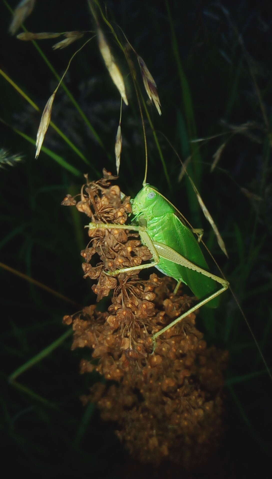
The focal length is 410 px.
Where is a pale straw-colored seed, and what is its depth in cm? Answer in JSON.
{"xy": [112, 65], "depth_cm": 8.9}
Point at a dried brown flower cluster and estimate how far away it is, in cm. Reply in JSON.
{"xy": [125, 355], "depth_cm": 10.6}
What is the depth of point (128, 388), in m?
0.118
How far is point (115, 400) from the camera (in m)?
0.120
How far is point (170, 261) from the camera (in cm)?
13.9
